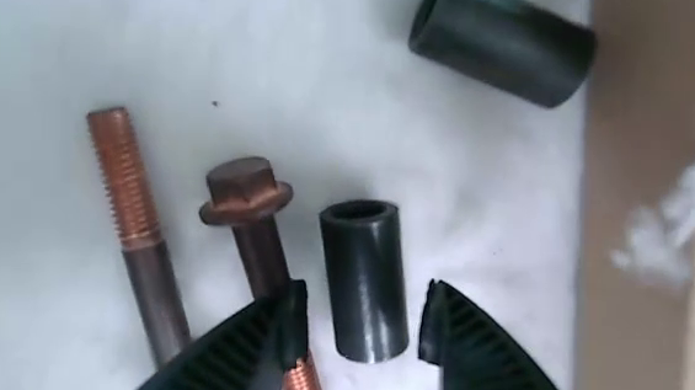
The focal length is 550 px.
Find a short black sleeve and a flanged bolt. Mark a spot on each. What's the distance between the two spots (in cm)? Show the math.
Short black sleeve: at (363, 274), depth ≈ 12.0 cm
Flanged bolt: at (255, 246), depth ≈ 12.1 cm
Gap across the image ≈ 2.4 cm
Depth gap = 12.1 - 12.0 = 0.1 cm
Total distance = √(gap across the image² + depth gap²) = √(2.4² + 0.1²) = 2.4 cm
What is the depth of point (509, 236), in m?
0.139
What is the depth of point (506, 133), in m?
0.132
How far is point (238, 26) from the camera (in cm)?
11.8
